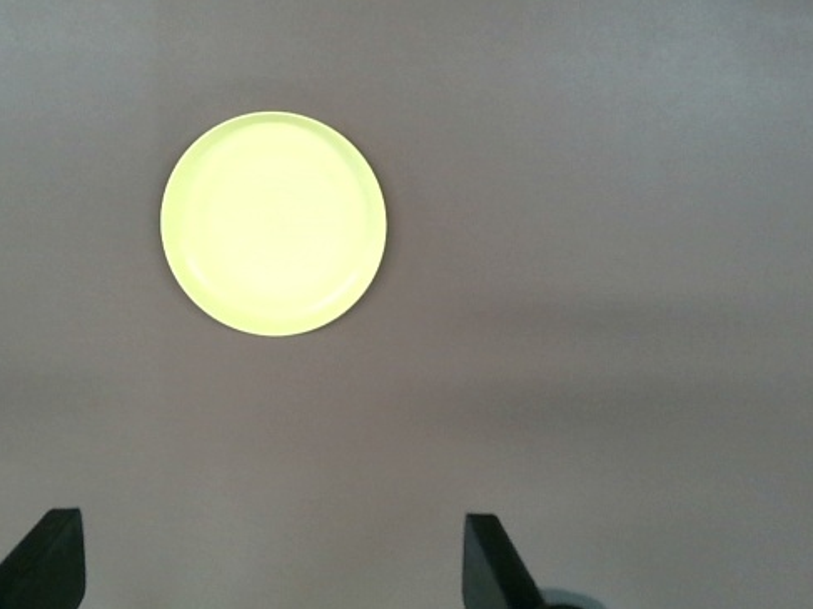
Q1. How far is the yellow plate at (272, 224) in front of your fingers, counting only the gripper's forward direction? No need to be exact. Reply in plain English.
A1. Looking down the gripper's axis, the fingertips are behind the yellow plate at (272, 224) by 39 cm.

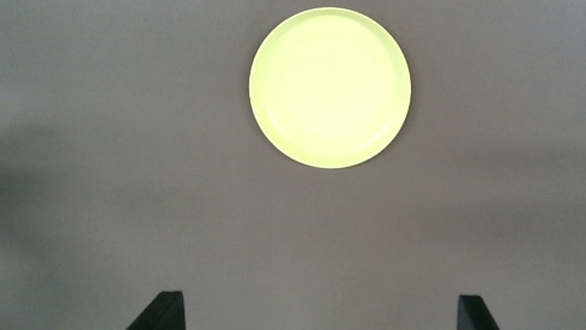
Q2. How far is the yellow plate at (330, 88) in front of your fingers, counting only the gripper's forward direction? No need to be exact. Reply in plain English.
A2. Looking down the gripper's axis, the fingertips are behind the yellow plate at (330, 88) by 39 cm.

